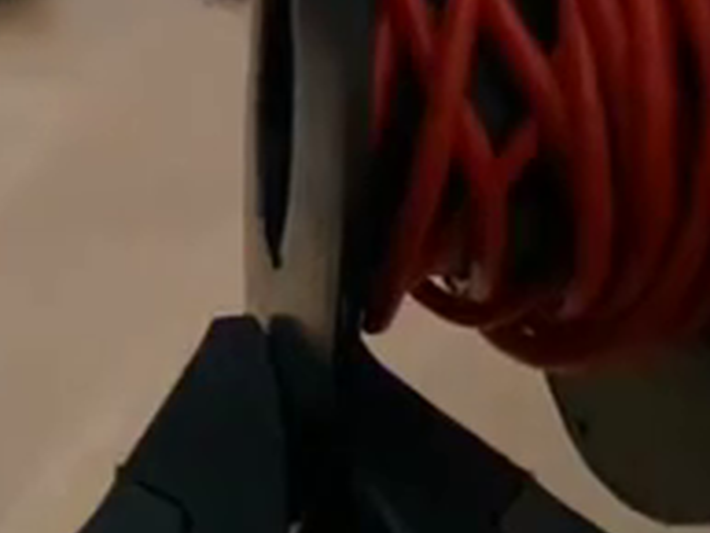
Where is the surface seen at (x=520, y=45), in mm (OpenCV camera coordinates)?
(14, -19, 103)

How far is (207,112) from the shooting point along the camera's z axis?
452mm

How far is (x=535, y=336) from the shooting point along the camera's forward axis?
116 millimetres

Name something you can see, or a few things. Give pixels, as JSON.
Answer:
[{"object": "cord", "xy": [572, 27]}]

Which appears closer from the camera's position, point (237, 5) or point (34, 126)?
point (34, 126)

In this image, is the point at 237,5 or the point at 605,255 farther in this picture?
the point at 237,5

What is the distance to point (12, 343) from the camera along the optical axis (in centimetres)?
36.3

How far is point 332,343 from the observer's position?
89mm

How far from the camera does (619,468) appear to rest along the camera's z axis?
0.123 metres

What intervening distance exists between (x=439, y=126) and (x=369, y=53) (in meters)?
0.016

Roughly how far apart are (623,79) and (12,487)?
26.4cm

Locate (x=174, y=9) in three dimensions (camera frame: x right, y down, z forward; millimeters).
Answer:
(-78, -111, 502)

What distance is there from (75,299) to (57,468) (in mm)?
65

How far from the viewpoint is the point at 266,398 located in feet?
0.293

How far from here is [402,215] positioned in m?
0.102

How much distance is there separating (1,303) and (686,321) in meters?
0.301

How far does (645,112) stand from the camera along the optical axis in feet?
0.330
